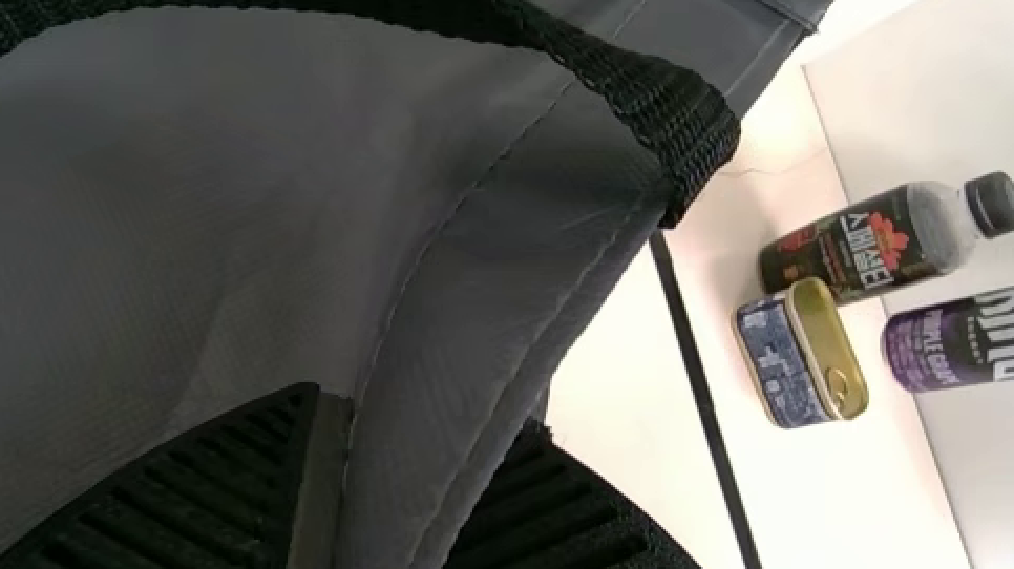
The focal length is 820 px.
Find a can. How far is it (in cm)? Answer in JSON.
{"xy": [807, 374], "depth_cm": 54.0}
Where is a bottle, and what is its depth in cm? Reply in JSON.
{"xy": [910, 234], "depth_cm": 52.3}
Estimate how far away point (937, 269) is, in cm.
52.4
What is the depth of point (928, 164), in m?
0.679
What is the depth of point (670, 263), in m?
0.550
